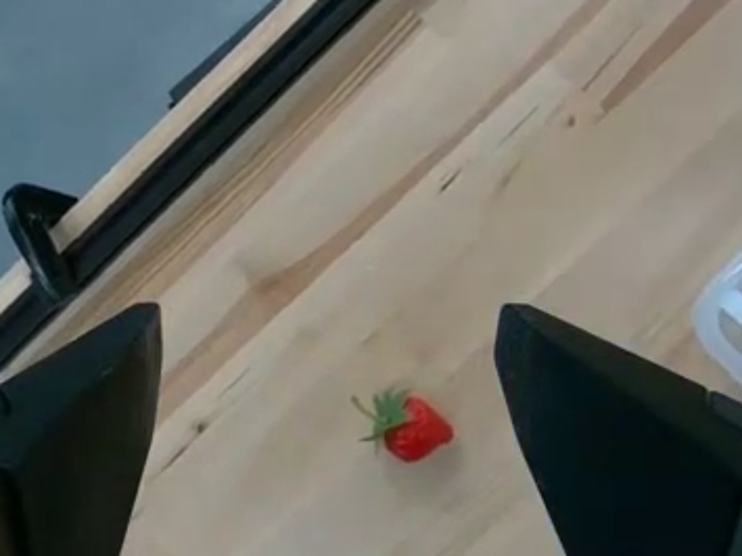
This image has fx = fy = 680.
(1) Sideways and up-down adjustment to point the claw at the strawberry at [414, 425]? (in m)
Solution: 0.056 metres to the right, 0.159 metres down
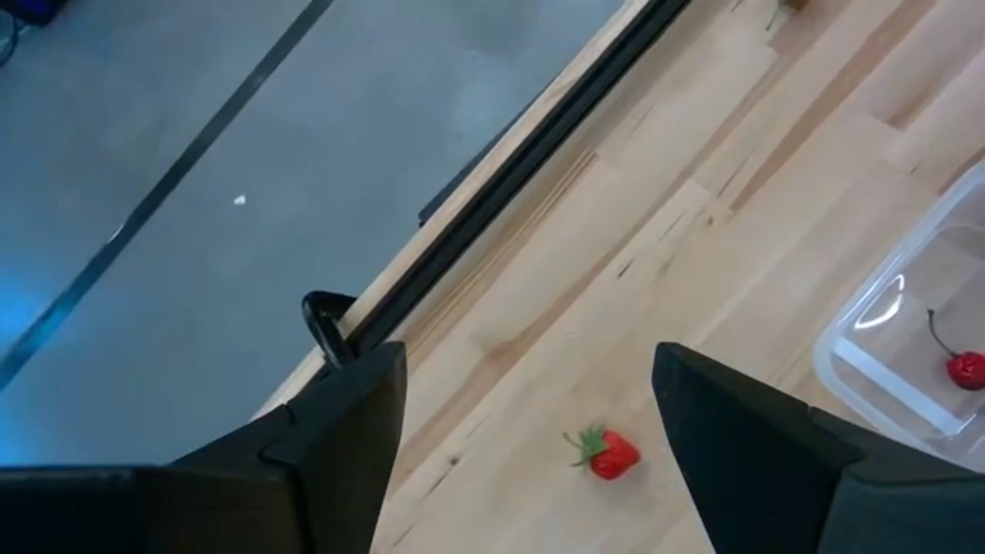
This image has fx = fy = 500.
(2) Sideways and up-down adjustment to point the claw at the strawberry at [613, 453]? (in m)
Solution: 0.069 metres to the right, 0.172 metres down
